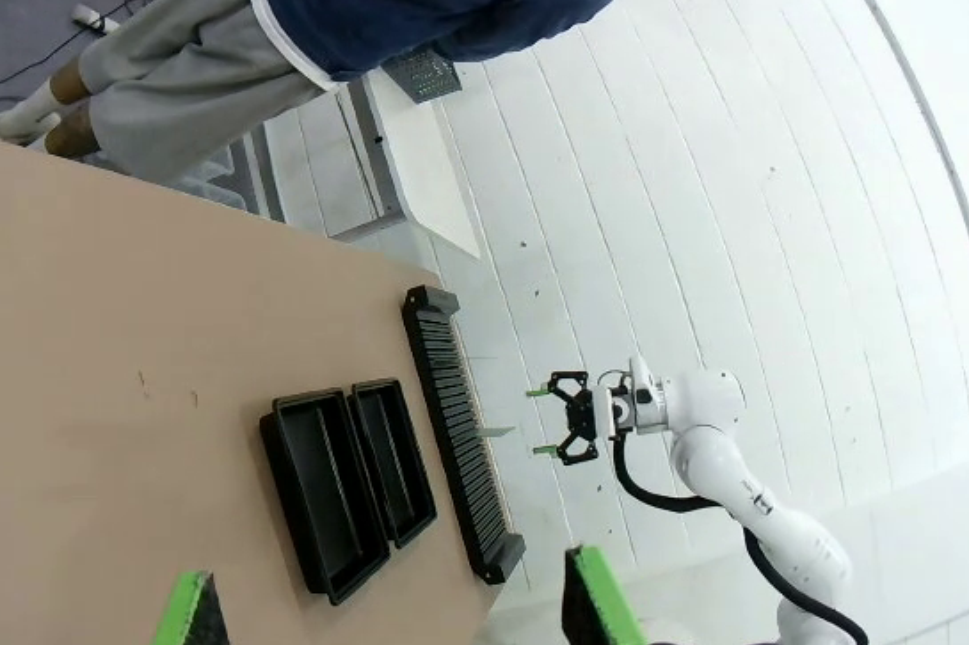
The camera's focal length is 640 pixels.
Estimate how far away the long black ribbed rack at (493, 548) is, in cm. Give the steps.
True size ≈ 47.7 cm
Edge pixels: (424, 287), (504, 580)
Size in pixels = √((504 − 424)² + (580 − 287)²) = 304 px
Distance = focal length × true size / size in pixels = 640 × 47.7 / 304 = 100.4 cm
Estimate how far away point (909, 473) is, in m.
1.597
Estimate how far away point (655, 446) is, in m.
1.966
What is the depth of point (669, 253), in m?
1.898
